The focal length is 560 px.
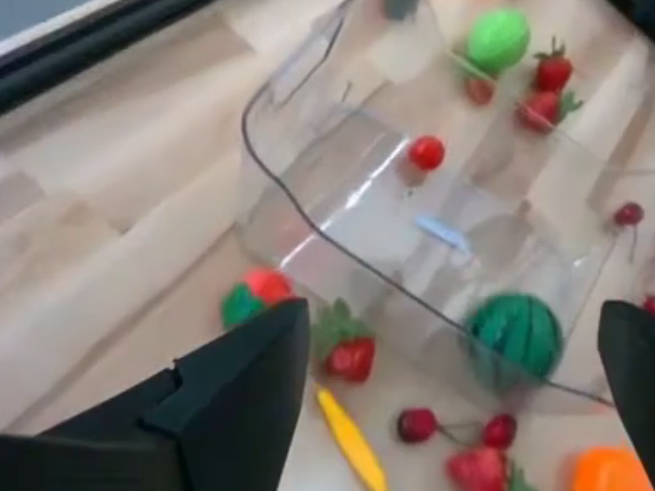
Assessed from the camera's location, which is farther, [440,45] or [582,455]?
[440,45]

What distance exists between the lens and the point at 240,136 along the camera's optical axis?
0.378 meters

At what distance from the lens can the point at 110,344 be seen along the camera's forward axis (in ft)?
1.008

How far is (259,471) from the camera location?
83 mm

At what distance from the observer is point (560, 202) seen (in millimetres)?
439

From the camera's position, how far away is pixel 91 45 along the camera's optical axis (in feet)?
1.180

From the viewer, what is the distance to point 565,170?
1.491 feet

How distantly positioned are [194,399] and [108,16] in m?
0.361

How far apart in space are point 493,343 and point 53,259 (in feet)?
0.827

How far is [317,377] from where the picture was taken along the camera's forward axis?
0.329 m

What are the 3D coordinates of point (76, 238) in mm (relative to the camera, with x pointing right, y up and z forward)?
(-136, 4, 324)

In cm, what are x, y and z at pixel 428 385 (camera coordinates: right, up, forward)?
(6.4, -8.8, 34.5)

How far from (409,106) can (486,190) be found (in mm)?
90

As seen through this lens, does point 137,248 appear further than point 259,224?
No

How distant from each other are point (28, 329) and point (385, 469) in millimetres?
202

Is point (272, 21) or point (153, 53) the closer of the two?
point (153, 53)

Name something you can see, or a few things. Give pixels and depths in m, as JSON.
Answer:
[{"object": "small green striped melon", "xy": [513, 334], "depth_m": 0.330}]

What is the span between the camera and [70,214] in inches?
12.92
